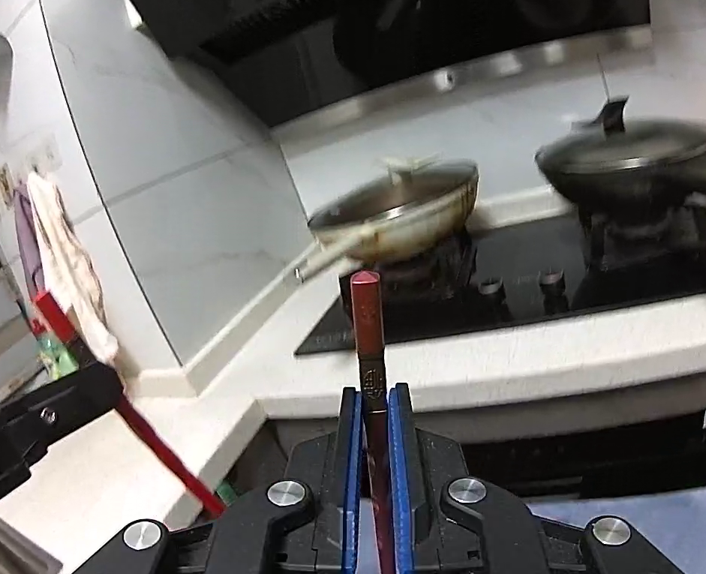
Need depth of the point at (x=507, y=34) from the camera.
774 millimeters.
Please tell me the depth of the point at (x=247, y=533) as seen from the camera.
67 millimeters, roughly.
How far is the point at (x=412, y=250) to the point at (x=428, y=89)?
Best guess: 398 millimeters.
